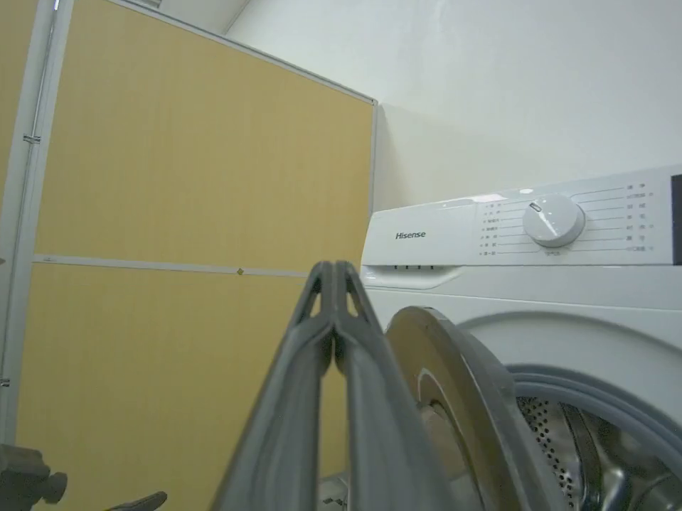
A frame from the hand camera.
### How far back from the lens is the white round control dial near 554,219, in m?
0.353m

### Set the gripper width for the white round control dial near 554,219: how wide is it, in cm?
6.0cm

